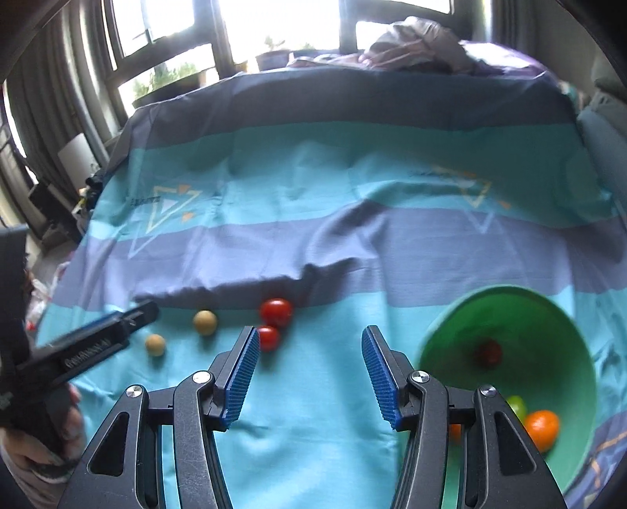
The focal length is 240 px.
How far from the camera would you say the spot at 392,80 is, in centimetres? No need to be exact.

37 centimetres or so.

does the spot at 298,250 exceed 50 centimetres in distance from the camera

no

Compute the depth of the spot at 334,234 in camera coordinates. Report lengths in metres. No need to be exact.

0.28 metres or so.

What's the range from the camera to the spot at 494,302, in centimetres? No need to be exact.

About 16 centimetres.

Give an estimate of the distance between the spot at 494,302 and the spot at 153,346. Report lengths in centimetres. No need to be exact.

I'd say 34 centimetres.

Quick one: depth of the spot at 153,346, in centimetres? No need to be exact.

The camera is 22 centimetres from the spot at 153,346.

